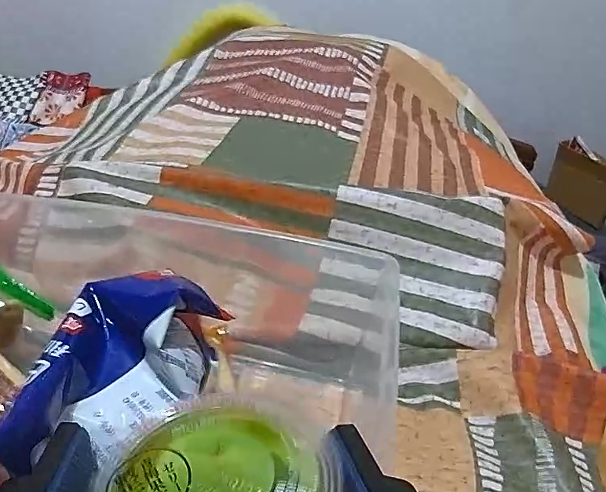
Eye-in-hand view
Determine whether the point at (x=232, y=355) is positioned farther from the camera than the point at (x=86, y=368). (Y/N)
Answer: Y
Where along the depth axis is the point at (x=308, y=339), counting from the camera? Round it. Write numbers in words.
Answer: Twenty-six centimetres
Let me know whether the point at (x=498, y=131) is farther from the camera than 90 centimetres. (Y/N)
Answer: N
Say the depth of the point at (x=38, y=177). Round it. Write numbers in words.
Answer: Thirty-three centimetres
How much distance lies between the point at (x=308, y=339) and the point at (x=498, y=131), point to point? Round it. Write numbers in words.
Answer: Fifty-seven centimetres
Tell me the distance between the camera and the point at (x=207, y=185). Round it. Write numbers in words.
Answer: Thirty-two centimetres
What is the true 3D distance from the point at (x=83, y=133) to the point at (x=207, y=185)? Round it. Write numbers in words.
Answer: Twenty-three centimetres
